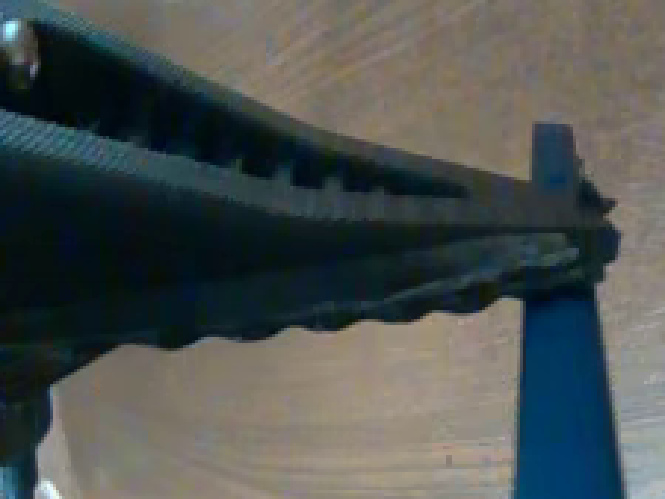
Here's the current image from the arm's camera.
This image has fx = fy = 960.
Which is closer: the point at 99,494, the point at 571,57?
point at 571,57
Is the point at 427,78 more remote from the camera than the point at 654,441?
Yes.
Find the depth of the point at 48,470. Answer in millimetres. A rough figure will do.
850
How much distance separates the camera from the point at 631,1, in millimetres? A rough figure will do.
243
Can you tell how far the point at 196,16 is from the camera, in millimetres? A rough figure will do.
496
